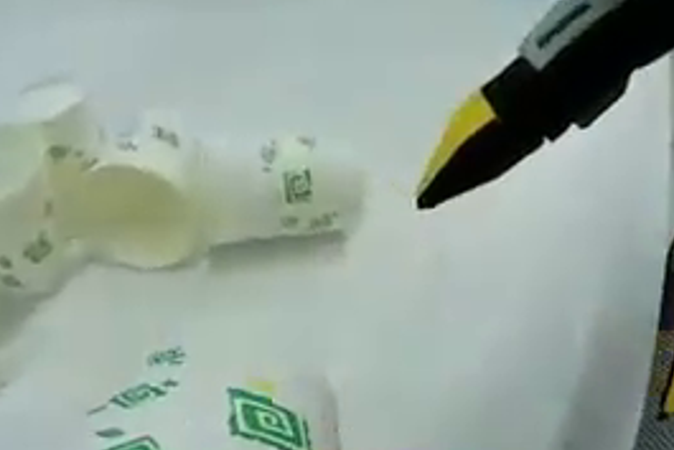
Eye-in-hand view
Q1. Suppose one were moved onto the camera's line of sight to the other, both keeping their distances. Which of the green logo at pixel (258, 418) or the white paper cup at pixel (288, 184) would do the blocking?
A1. the green logo

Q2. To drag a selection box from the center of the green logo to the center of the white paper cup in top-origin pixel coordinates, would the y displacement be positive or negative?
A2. negative

